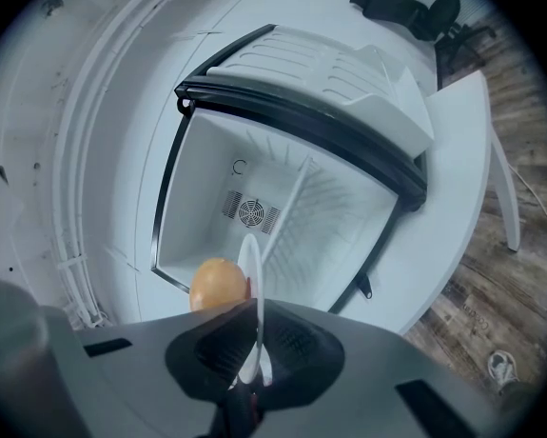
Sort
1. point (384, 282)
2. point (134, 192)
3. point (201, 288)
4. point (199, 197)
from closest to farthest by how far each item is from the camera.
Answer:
1. point (201, 288)
2. point (384, 282)
3. point (199, 197)
4. point (134, 192)

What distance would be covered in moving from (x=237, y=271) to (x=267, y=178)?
0.351 metres

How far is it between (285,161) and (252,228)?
9.12 inches

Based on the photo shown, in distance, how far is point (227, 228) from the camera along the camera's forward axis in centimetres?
47.3

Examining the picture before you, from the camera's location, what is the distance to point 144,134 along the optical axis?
2.676ft

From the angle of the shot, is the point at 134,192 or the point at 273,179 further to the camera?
the point at 134,192

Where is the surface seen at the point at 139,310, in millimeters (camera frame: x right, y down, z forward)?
(-1765, 1213, 1220)

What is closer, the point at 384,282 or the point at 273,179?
the point at 384,282

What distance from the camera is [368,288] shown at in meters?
0.240

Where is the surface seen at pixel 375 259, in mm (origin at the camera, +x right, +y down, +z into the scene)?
(207, 78, 255)

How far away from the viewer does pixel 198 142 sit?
261mm

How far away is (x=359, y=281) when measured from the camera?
0.264 meters

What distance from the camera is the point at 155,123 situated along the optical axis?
79.4cm

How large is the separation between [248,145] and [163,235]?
299 mm

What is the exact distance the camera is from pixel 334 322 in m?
0.067

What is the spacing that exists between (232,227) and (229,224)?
0.54 inches

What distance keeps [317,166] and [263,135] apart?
0.124m

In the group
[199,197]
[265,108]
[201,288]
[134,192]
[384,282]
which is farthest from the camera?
[134,192]

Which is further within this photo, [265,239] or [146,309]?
[146,309]

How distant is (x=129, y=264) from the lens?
1074 millimetres

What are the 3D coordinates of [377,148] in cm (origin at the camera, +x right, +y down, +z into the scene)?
(15.2, -10.4, 17.8)

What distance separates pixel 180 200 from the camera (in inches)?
11.35

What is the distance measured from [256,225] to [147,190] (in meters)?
1.081
